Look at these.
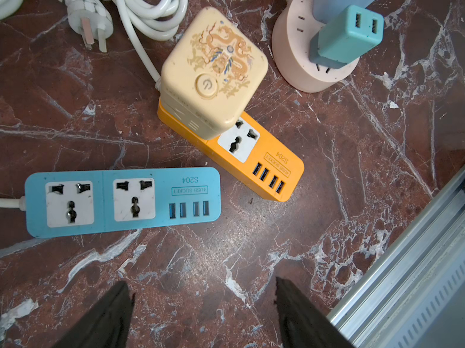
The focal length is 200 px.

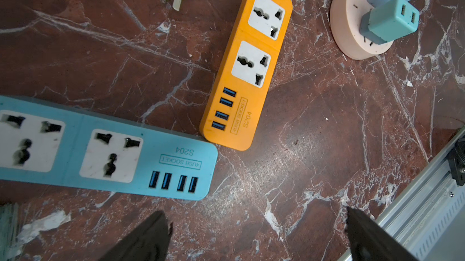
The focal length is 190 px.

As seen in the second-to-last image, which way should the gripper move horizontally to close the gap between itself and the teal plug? right
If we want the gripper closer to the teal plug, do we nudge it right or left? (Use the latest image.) right
